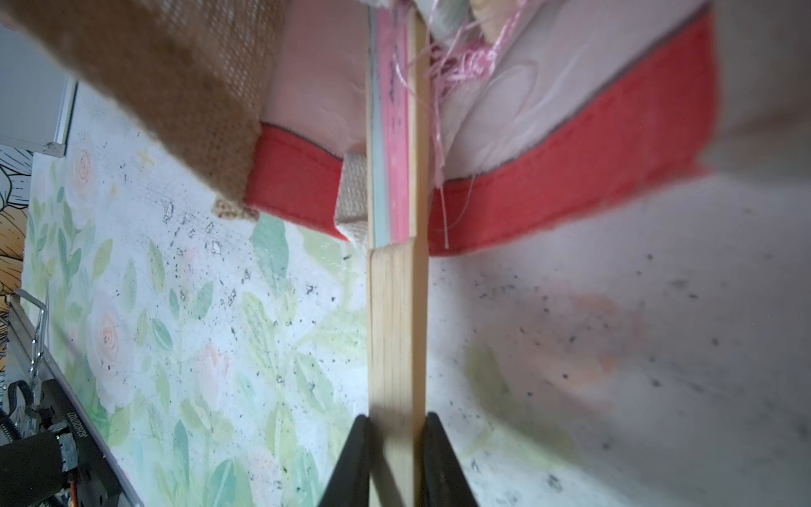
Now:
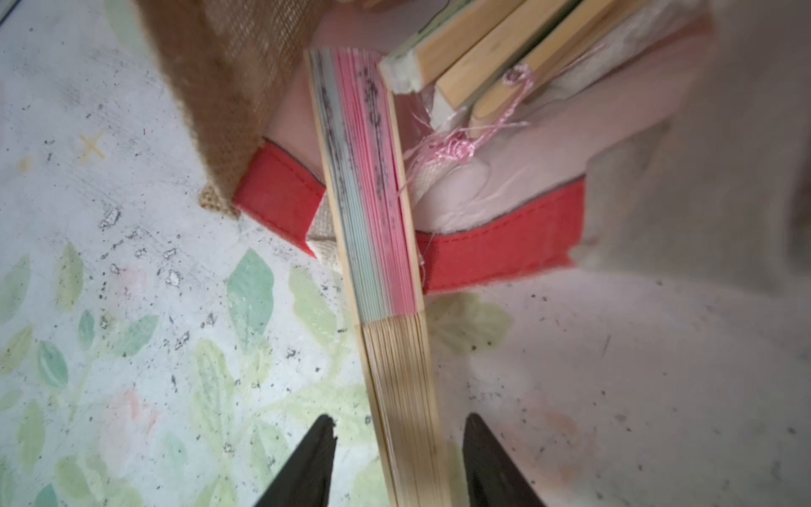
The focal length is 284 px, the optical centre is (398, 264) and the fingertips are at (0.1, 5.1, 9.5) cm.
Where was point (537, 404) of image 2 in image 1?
[560, 288]
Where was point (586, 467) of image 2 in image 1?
[633, 351]
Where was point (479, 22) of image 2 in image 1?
out of view
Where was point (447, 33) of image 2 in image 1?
out of view
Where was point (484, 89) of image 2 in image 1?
out of view
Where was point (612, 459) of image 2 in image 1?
[669, 337]
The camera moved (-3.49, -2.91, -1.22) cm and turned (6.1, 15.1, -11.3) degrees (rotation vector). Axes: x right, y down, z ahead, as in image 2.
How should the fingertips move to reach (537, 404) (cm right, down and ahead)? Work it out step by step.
In image 1: (560, 288)
Lens distortion: small
Corrected for the turn = (560, 288) rotated by (-6.1, -15.1, 11.3) degrees = (465, 337)
Parallax in x = 465 - 537 = -72 px
Pixels from centre = 465 - 398 = 67 px
Depth = (focal length * move right - pixels from centre * move ahead) / parallax = (284 * (-3.49) - 67 * (-1.22)) / (-72) = (-991.16 - (-81.74)) / (-72) = -909.42 / (-72) = 12.6 cm
Right of the camera ~ 6.2 cm
Down from the camera ~ 5.8 cm
From the fingertips = (right, down, depth) - fingertips = (6.2, 5.8, 12.6) - (0.1, 5.1, 9.5) = (6.1, 0.7, 3.1) cm
Between the fingers? no
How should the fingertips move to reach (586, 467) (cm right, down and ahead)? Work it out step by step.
In image 1: (633, 351)
Lens distortion: small
Corrected for the turn = (633, 351) rotated by (-6.1, -15.1, 11.3) degrees = (514, 403)
Parallax in x = 514 - 586 = -72 px
Pixels from centre = 514 - 398 = 116 px
Depth = (focal length * move right - pixels from centre * move ahead) / parallax = (284 * (-3.49) - 116 * (-1.22)) / (-72) = (-991.16 - (-141.52)) / (-72) = -849.64 / (-72) = 11.8 cm
Right of the camera ~ 7.9 cm
Down from the camera ~ 7.9 cm
From the fingertips = (right, down, depth) - fingertips = (7.9, 7.9, 11.8) - (0.1, 5.1, 9.5) = (7.8, 2.8, 2.3) cm
Between the fingers? no
